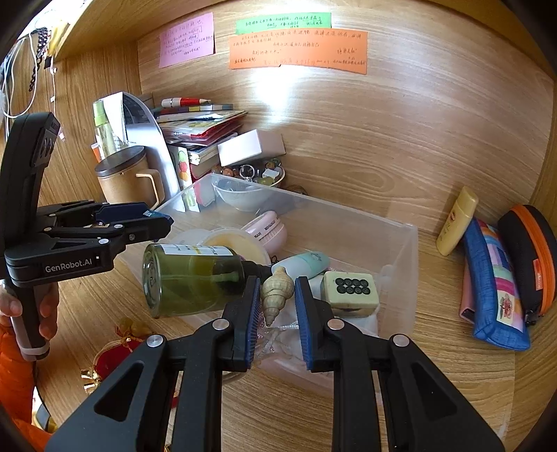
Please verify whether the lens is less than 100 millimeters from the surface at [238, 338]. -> yes
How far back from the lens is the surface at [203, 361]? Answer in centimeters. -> approximately 5.6 centimeters
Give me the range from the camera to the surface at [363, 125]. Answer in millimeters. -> approximately 248 millimeters
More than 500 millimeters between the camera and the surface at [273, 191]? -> no
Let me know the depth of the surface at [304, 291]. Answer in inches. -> approximately 4.0 inches
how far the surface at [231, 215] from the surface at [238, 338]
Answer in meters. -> approximately 0.251 meters
